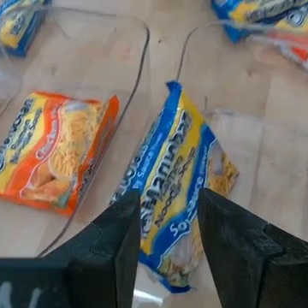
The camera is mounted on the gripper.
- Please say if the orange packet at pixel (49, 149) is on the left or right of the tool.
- Looks like left.
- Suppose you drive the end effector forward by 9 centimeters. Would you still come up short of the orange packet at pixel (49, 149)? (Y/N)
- Y
